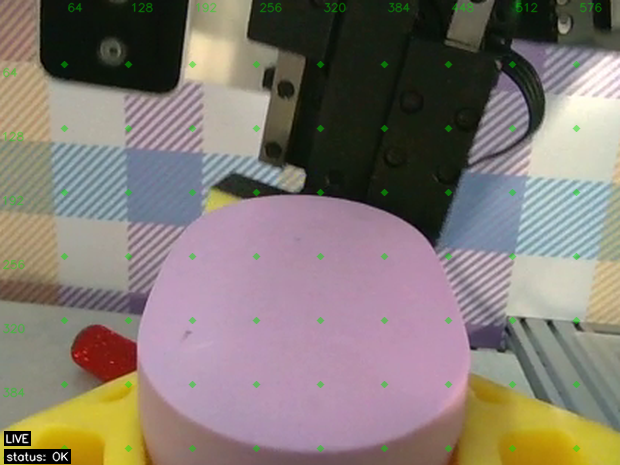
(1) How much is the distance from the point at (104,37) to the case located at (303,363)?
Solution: Around 134 millimeters
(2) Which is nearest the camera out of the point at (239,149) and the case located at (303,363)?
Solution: The case located at (303,363)
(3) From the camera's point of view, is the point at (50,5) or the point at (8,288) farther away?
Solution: The point at (8,288)
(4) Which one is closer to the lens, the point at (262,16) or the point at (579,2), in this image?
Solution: The point at (262,16)
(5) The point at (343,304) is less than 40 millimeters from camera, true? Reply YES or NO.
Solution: NO
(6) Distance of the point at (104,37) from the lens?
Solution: Around 160 millimeters
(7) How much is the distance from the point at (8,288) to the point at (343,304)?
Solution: Around 745 millimeters
